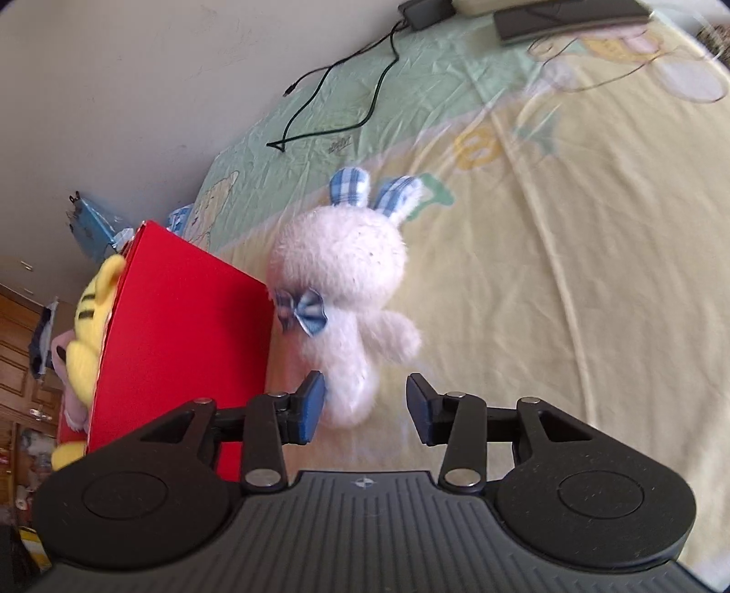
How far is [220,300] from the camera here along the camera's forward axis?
24.1 centimetres

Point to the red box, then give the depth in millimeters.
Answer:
[182,329], 208 millimeters

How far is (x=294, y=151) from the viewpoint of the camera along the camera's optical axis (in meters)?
0.40

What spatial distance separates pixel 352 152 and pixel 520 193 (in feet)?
0.59

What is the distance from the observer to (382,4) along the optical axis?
1.182 feet

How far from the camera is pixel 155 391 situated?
0.18 m

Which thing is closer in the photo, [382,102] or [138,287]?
[138,287]

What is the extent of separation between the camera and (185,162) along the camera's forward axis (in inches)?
25.84

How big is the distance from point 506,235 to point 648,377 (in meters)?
0.11

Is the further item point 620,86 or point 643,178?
point 620,86

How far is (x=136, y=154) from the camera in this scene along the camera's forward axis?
61.9 cm

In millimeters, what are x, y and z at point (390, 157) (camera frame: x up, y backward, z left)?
(116, -271, -21)

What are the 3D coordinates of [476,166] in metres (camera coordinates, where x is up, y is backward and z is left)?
(0.087, -0.211, -0.075)

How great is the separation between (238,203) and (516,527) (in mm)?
476

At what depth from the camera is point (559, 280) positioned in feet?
0.50

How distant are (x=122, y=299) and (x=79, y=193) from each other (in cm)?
92.9

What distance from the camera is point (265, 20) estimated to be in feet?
1.26

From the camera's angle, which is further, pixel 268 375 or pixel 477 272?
pixel 268 375
